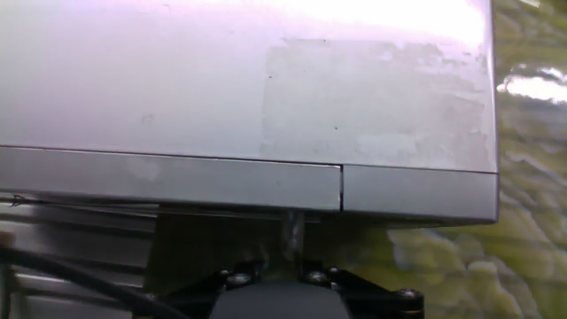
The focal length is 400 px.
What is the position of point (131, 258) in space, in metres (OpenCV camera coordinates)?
(-0.181, 0.120, 0.471)

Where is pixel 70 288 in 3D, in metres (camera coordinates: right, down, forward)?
(-0.252, 0.155, 0.470)

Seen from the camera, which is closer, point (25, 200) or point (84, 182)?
point (84, 182)

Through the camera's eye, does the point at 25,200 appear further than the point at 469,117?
Yes

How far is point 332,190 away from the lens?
0.673ft

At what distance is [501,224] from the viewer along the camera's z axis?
1.495 feet

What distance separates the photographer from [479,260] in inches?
17.69

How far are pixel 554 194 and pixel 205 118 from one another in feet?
1.42

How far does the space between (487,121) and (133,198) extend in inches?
7.40

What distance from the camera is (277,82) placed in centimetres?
21.5

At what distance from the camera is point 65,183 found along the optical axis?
0.21 m

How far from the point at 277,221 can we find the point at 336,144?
10.80 inches

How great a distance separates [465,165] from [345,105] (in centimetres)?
6.8

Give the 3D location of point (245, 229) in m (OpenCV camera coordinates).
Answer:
(-0.047, 0.086, 0.469)

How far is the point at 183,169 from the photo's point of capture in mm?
211

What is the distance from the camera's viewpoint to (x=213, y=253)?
0.47 metres

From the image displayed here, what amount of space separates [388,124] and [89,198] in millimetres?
165

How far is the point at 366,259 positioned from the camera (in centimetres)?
45.5

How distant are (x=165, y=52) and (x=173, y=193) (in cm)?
7.8

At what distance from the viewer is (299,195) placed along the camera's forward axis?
206 mm
